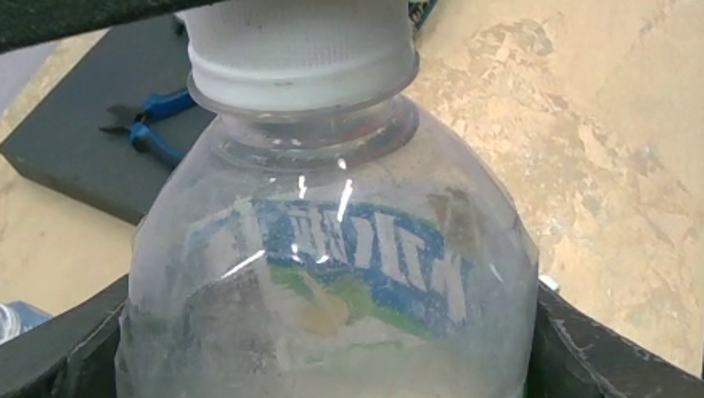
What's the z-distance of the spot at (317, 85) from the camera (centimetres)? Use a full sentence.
The distance from the camera to the spot at (317, 85) is 8.6 centimetres.
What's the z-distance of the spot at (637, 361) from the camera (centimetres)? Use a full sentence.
The distance from the camera to the spot at (637, 361) is 8.8 centimetres.
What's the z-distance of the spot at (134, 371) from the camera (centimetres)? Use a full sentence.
The distance from the camera to the spot at (134, 371) is 10.0 centimetres.
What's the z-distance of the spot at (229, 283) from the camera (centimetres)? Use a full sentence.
The distance from the camera to the spot at (229, 283) is 9.4 centimetres.
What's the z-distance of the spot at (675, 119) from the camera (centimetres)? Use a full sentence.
The distance from the camera to the spot at (675, 119) is 60.5 centimetres.
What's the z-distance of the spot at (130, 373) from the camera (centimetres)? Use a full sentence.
The distance from the camera to the spot at (130, 373) is 10.1 centimetres.
